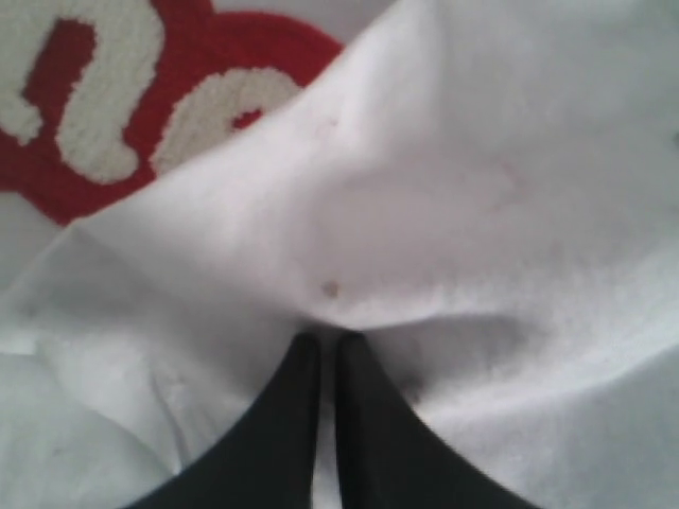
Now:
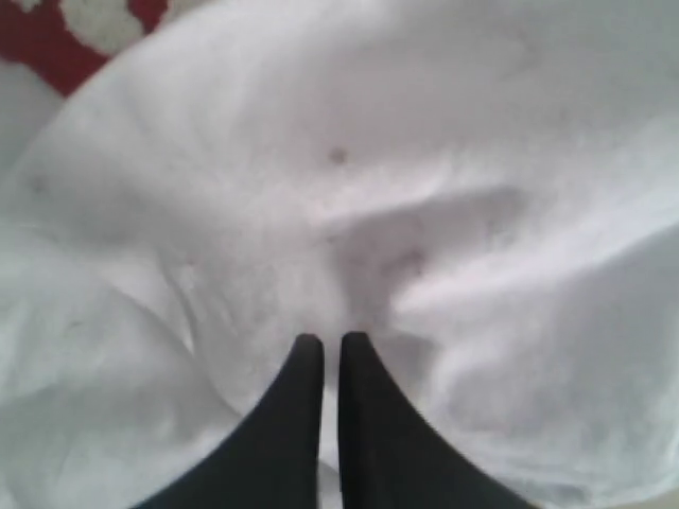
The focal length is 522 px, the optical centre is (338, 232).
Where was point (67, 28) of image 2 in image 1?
[62, 159]
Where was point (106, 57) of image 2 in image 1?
[100, 185]
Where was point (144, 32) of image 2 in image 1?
[138, 161]
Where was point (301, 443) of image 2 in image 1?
on the gripper
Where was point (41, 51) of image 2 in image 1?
[36, 181]
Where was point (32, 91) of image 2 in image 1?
[25, 219]
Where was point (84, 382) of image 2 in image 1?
out of view
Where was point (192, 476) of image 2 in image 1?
on the gripper
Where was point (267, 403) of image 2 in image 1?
on the gripper
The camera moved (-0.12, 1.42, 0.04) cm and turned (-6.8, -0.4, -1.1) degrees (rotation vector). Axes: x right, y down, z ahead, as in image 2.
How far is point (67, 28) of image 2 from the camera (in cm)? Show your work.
Match in image 1: (62, 159)
Lens distortion: small
Without the rotation = (62, 159) rotated by (6.8, 0.4, 1.1) degrees = (62, 89)
Shift in y = 89 − 28 = 61 px
Pixels from centre = 89 − 232 = -143 px
Depth = (focal length × move down − pixels from centre × move ahead) / shift = (522 × 1.42 − (-143) × 0.04) / 61 = (741.24 − (-5.72)) / 61 = 746.96 / 61 = 12.2 cm
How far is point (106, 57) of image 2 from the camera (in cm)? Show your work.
Match in image 1: (100, 185)
Lens distortion: small
Without the rotation = (100, 185) rotated by (6.8, 0.4, 1.1) degrees = (102, 117)
Shift in y = 117 − 57 = 60 px
Pixels from centre = 117 − 232 = -115 px
Depth = (focal length × move down − pixels from centre × move ahead) / shift = (522 × 1.42 − (-115) × 0.04) / 60 = (741.24 − (-4.6)) / 60 = 745.84 / 60 = 12.4 cm
